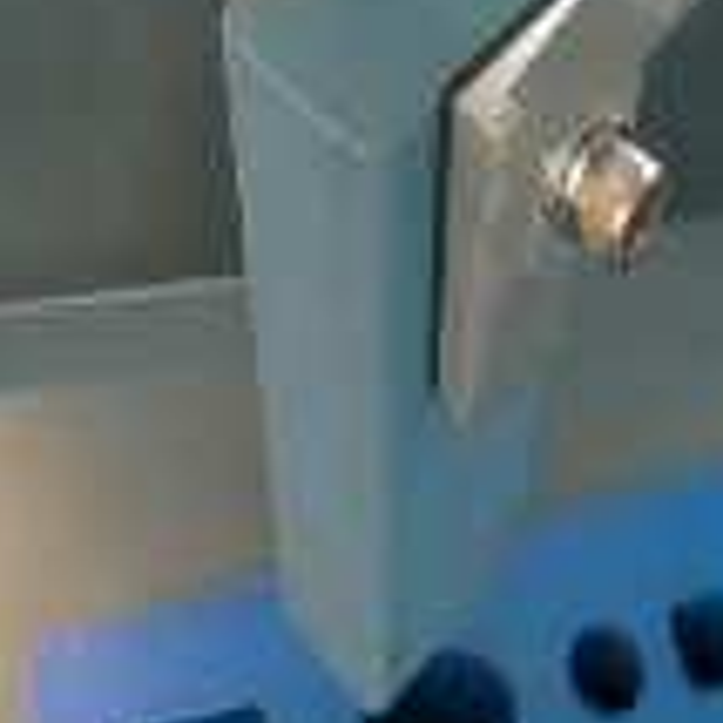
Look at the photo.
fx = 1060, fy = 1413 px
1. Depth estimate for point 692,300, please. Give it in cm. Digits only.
42.9
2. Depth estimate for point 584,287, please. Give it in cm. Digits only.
43.3
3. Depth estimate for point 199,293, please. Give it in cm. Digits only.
43.4
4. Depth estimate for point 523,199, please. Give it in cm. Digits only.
11.8
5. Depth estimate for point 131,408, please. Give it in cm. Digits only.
40.9
